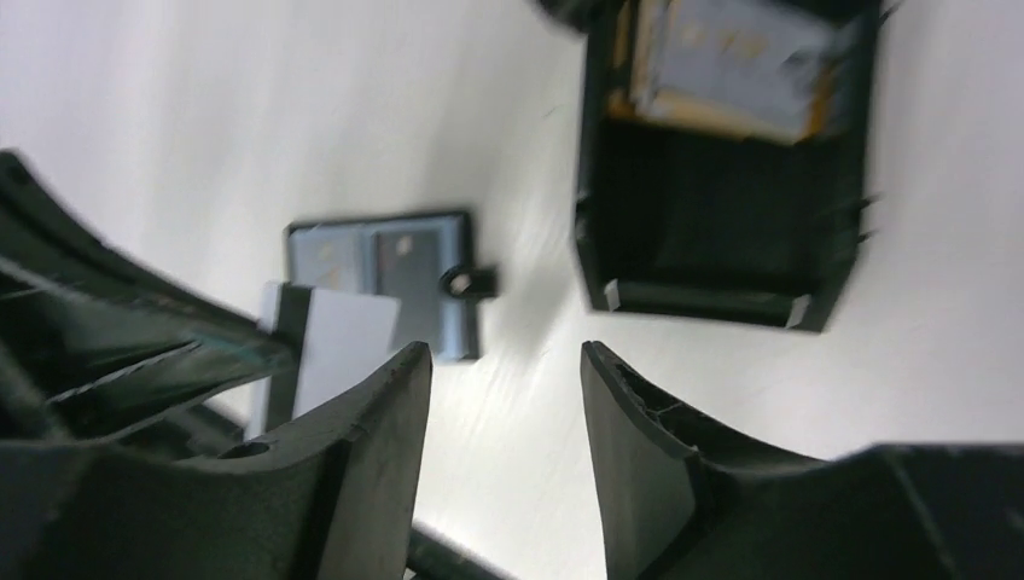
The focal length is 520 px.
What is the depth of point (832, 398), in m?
0.29
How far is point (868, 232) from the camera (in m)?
0.28
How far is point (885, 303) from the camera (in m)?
0.28
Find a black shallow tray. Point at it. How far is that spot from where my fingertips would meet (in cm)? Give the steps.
Where the fingertips would meet: at (503, 350), depth ≈ 15.0 cm
Black shallow tray: at (720, 236), depth ≈ 29.7 cm
Ahead = object depth - fingertip depth = 29.7 - 15.0 = 14.7 cm
Right of the fingertips ≈ 12.2 cm
Down from the fingertips ≈ -4.9 cm
Total distance = √(ahead² + right² + down²) = √(14.7² + 12.2² + (-4.9)²) = 19.7 cm
